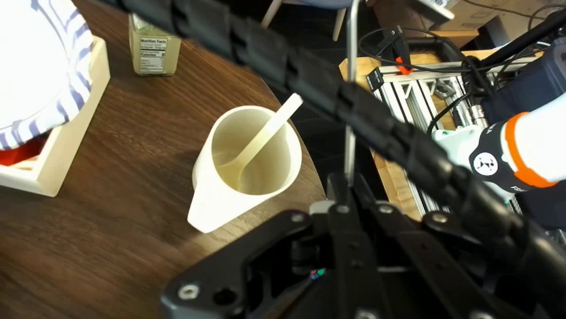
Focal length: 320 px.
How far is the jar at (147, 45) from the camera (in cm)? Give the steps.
True span: about 4.7 cm
Edge pixels: (129, 45), (180, 45)
Span in pixels = 180 - 129 = 51 px
Depth = focal length * true span / span in pixels = 320 * 4.7 / 51 = 29.5 cm
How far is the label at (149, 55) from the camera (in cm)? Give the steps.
True span: about 2.3 cm
Edge pixels: (140, 55), (165, 55)
Span in pixels = 165 - 140 = 25 px
Depth = focal length * true span / span in pixels = 320 * 2.3 / 25 = 29.4 cm
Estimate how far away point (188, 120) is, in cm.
35.7
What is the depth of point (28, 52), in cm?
26.5
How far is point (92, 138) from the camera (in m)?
0.32
